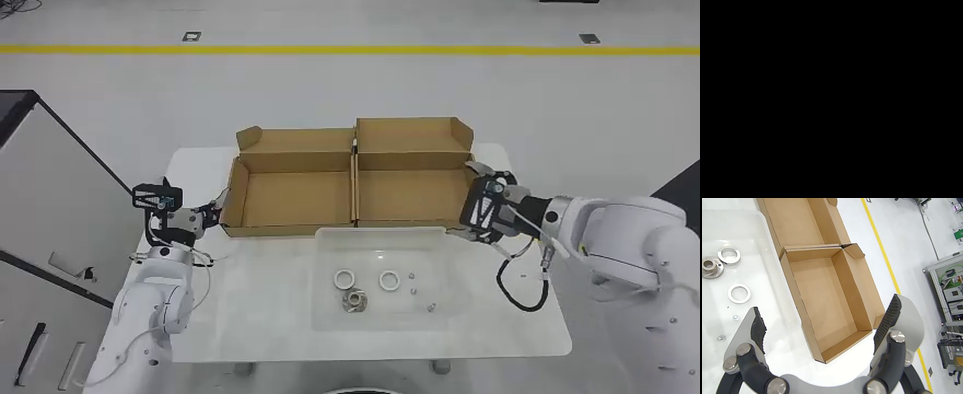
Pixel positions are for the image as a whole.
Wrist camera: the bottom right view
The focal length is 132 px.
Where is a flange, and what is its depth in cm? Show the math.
Position in the image: (709, 268)
Edge pixels: (709, 256), (709, 279)
Size in pixels = 279 - 256 = 23 px
True size ~ 5.3 cm
Distance = focal length * true size / size in pixels = 132 * 5.3 / 23 = 30.4 cm
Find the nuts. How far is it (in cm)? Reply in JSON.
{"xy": [735, 316], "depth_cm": 32.2}
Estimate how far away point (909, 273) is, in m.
2.299
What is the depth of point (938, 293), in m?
2.568
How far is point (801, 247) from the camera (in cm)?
38.5
